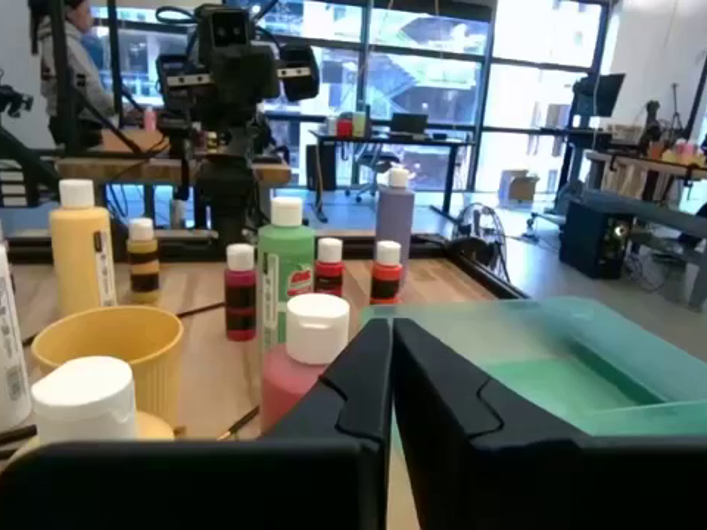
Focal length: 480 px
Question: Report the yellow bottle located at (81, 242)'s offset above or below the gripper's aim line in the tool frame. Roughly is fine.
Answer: Move 8 centimeters down.

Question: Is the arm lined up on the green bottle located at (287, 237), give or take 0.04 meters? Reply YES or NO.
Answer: NO

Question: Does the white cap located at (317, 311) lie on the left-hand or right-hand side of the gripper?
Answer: Easy: left.

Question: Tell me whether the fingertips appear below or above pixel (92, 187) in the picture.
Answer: In the picture, the fingertips are below pixel (92, 187).

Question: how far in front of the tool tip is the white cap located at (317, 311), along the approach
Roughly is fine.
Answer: 9 centimeters in the pointing direction.

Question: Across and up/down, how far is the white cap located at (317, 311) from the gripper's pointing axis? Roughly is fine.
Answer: Shift 3 centimeters left and 4 centimeters down.

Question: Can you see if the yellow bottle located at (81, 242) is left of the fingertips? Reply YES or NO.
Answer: YES

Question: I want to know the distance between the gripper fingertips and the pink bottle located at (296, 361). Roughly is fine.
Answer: 11 centimeters, roughly.

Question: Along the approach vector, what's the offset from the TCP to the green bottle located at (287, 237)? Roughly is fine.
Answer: Estimated 29 centimeters.

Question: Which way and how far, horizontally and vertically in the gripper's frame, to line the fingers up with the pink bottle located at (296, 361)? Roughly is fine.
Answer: Go 4 centimeters left and 6 centimeters down.

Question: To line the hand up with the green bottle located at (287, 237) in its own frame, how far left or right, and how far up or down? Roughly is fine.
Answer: Shift 7 centimeters left and 7 centimeters down.

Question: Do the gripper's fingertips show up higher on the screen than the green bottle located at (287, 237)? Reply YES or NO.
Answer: NO.

